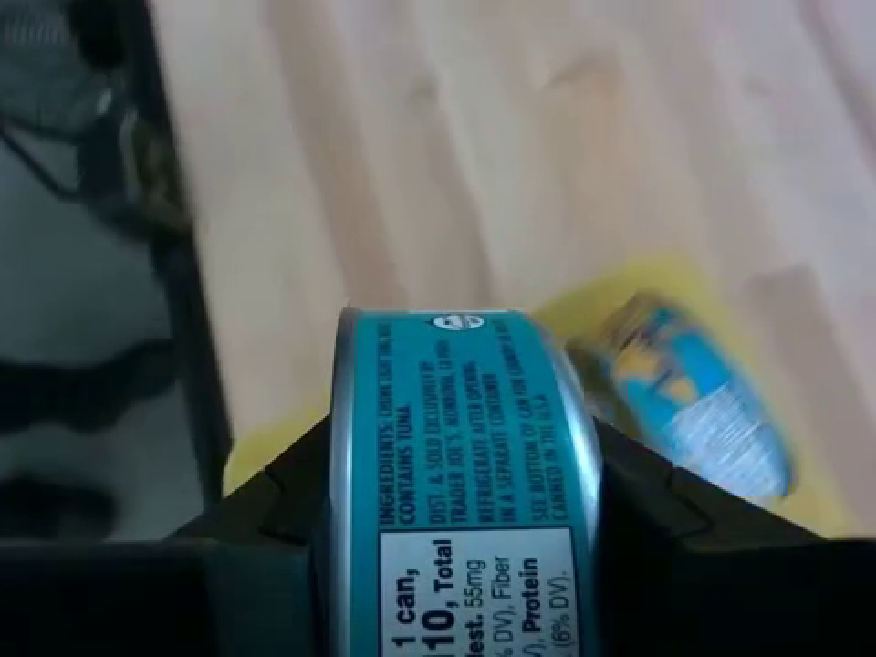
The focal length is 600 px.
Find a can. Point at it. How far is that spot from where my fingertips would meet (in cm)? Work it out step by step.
Where the fingertips would meet: at (464, 427), depth ≈ 10.9 cm
Can: at (468, 464), depth ≈ 7.1 cm
Ahead = object depth - fingertip depth = 7.1 - 10.9 = -3.8 cm
Right of the fingertips ≈ -0.3 cm
Down from the fingertips ≈ -0.2 cm
Total distance = √(ahead² + right² + down²) = √((-3.8)² + (-0.3)² + (-0.2)²) = 3.8 cm
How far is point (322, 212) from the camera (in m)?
0.301
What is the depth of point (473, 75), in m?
0.303
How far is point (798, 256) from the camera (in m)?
0.264
